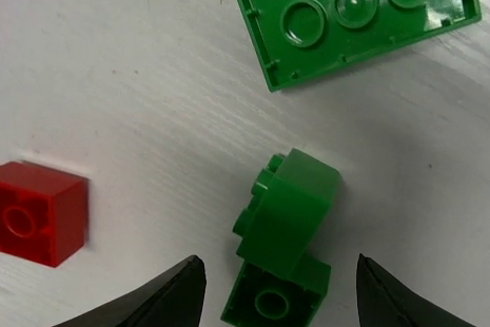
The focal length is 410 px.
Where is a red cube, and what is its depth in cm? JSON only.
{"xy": [31, 213], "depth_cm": 15.6}
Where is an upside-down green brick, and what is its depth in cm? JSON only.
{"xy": [359, 13], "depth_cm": 11.9}
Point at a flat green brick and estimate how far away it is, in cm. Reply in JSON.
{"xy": [276, 301], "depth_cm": 15.6}
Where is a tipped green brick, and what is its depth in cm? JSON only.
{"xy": [289, 211], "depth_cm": 12.6}
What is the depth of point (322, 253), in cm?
16.6
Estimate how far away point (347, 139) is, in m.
0.144
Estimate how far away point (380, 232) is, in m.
0.157
